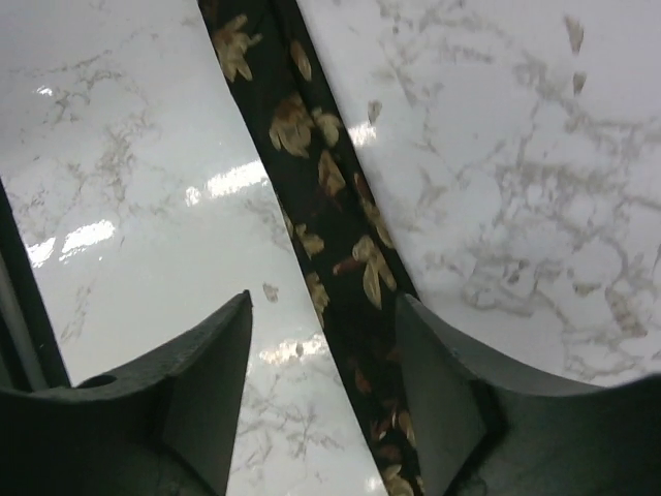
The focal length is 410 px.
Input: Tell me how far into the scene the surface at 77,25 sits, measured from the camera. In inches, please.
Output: 8.5 inches
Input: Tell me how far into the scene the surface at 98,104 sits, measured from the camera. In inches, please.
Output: 8.6 inches
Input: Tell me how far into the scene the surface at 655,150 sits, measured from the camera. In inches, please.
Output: 6.8 inches
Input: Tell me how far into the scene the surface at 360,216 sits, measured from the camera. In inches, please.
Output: 7.4 inches
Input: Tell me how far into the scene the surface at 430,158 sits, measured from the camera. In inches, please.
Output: 7.5 inches
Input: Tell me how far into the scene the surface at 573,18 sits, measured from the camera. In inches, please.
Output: 6.9 inches
